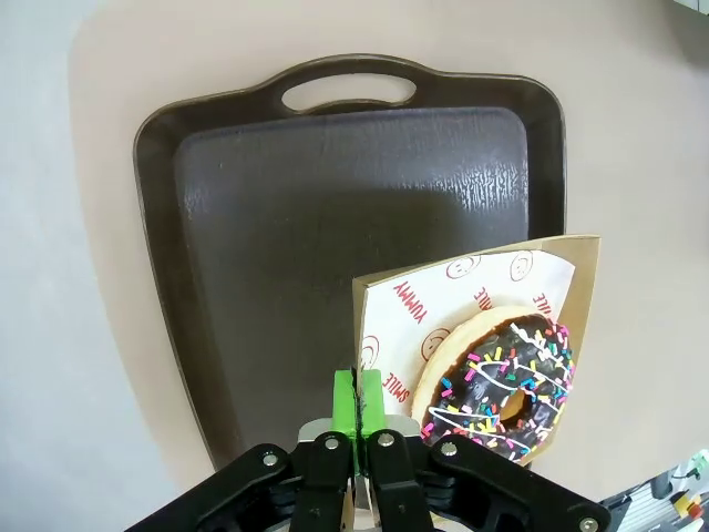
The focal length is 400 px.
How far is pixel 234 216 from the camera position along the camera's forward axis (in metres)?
0.266

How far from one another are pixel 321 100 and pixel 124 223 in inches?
6.66

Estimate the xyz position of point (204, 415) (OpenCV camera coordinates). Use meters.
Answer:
(-0.122, 0.117, 0.299)

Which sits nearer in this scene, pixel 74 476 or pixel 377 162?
pixel 377 162

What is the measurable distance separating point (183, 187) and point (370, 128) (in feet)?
0.441

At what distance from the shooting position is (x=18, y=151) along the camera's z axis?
0.240 m

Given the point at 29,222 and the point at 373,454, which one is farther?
the point at 29,222

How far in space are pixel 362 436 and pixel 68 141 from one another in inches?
11.79

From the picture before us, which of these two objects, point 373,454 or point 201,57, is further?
point 201,57

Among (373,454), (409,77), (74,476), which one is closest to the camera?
(373,454)

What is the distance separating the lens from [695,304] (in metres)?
0.317

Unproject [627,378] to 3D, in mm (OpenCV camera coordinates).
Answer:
(280, 110, 335)

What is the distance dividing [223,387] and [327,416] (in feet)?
0.291

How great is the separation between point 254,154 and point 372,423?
202 mm

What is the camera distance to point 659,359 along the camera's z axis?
0.333 m

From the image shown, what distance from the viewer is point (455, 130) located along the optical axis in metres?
0.258

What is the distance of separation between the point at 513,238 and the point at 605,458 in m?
0.311

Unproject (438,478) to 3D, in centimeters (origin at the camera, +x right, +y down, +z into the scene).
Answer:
(2.1, 5.3, 9.2)

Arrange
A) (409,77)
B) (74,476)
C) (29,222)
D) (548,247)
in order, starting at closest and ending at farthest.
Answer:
(548,247)
(409,77)
(29,222)
(74,476)

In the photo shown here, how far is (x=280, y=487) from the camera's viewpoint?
8.7 centimetres

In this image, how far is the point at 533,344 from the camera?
6.17 inches

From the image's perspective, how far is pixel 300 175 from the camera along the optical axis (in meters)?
0.261

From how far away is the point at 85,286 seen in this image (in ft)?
0.908
